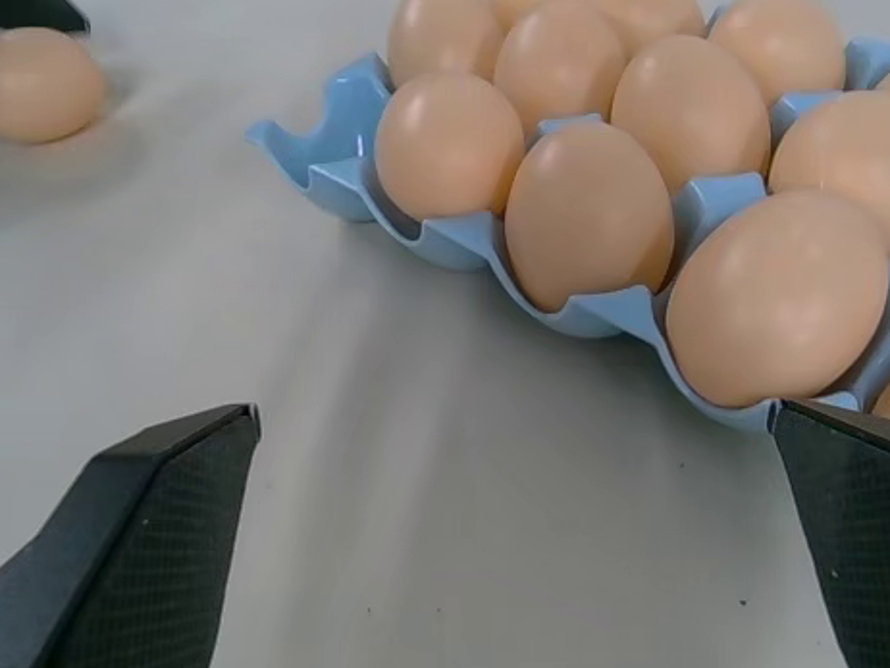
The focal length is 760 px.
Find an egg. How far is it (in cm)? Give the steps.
Position in the image: (588, 220)
Edges: (568, 124), (600, 290)
Apparent size = √((600 - 568)² + (290 - 124)²) = 169 px
Actual size ≈ 4.1 cm
Depth = focal length · actual size / apparent size = 760 · 4.1 / 169 = 18.4 cm
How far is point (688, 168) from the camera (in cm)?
19.1
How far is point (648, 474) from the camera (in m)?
0.175
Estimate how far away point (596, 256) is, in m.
0.171
